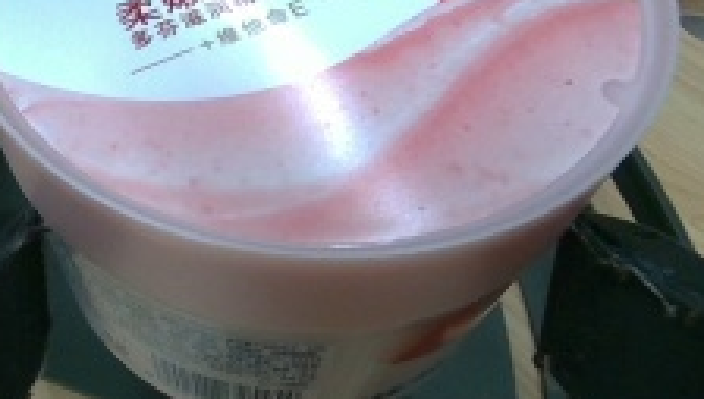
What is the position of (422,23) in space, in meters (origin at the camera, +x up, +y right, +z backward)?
(0.019, 0.007, -0.078)

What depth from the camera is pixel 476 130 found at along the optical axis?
0.236 ft

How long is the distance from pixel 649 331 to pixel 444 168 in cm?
3.1

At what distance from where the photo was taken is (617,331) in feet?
0.279

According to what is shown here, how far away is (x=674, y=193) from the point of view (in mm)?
257

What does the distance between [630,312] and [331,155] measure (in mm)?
40

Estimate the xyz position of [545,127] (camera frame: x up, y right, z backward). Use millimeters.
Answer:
(7, 19, -74)

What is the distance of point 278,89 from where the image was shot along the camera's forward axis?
7.1 centimetres

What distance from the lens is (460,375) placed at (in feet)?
0.647

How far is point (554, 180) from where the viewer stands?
0.231ft

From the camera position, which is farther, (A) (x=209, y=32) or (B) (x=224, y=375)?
(B) (x=224, y=375)

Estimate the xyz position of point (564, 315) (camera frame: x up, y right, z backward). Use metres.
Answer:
(-0.015, 0.027, -0.094)

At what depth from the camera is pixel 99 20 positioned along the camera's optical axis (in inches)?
2.89

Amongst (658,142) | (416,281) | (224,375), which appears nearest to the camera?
(416,281)

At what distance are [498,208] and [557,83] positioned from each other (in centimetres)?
1.8

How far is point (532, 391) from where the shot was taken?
0.652 ft

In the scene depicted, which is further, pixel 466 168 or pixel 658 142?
pixel 658 142

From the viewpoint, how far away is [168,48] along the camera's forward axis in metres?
0.072

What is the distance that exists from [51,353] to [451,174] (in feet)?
0.491

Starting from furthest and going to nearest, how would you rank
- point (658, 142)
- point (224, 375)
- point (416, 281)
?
1. point (658, 142)
2. point (224, 375)
3. point (416, 281)

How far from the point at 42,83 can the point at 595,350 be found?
2.82 inches
